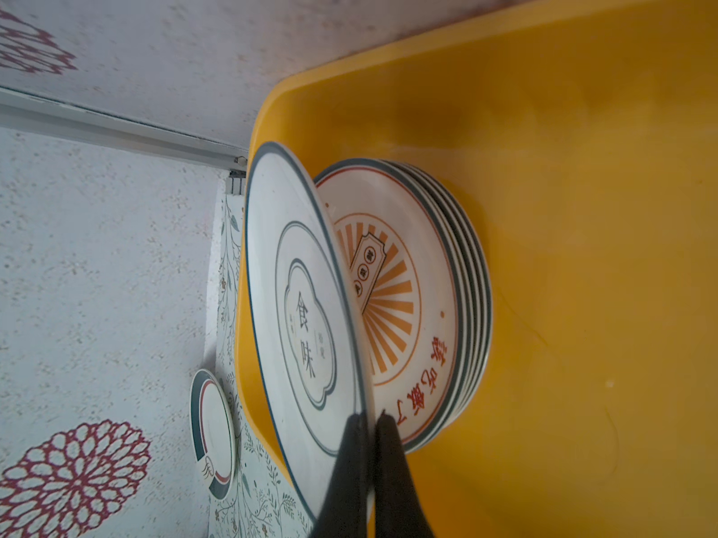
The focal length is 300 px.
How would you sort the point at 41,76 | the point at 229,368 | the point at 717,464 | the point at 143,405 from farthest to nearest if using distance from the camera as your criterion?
the point at 143,405 > the point at 229,368 > the point at 41,76 > the point at 717,464

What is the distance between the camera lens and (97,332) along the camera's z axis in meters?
0.440

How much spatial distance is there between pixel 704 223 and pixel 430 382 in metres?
0.130

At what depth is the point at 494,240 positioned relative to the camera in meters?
0.169

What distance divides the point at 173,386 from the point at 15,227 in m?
0.293

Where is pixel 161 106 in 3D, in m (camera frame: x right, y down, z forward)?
(-0.201, -0.157, 0.315)

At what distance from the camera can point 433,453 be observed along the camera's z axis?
204mm

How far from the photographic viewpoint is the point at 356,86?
16.8cm

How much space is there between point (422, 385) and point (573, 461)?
0.081m

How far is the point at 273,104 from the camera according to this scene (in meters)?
0.210

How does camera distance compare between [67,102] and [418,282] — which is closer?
[418,282]

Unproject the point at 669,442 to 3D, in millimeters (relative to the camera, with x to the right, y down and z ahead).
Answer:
(132, 69, 123)

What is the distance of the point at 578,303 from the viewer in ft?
0.465

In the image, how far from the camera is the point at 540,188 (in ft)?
0.491

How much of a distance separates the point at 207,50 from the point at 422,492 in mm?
288

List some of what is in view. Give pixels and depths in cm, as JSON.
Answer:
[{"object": "bin", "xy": [597, 233], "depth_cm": 13.4}]

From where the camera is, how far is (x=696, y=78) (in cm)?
9.8

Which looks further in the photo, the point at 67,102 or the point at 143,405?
the point at 143,405
